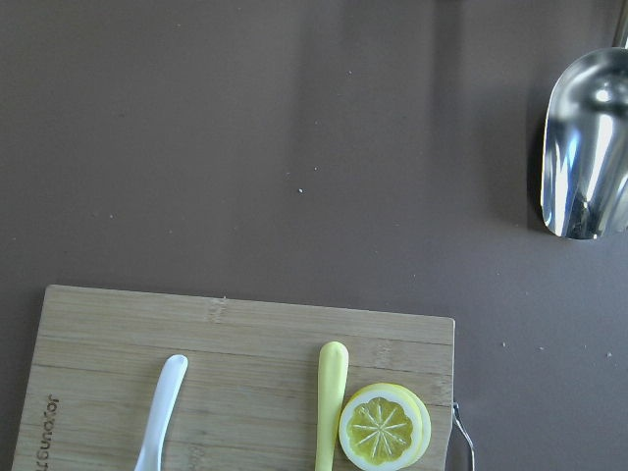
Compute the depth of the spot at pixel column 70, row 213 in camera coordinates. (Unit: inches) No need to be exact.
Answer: about 16 inches
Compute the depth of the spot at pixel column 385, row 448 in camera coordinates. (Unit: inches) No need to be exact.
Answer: about 13 inches
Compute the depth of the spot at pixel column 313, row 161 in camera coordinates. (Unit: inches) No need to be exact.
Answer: about 16 inches
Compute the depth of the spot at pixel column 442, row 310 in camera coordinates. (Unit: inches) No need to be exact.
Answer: about 14 inches
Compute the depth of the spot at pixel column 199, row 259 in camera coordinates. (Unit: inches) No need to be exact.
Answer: about 15 inches
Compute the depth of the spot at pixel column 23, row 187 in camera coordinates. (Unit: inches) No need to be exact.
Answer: about 16 inches
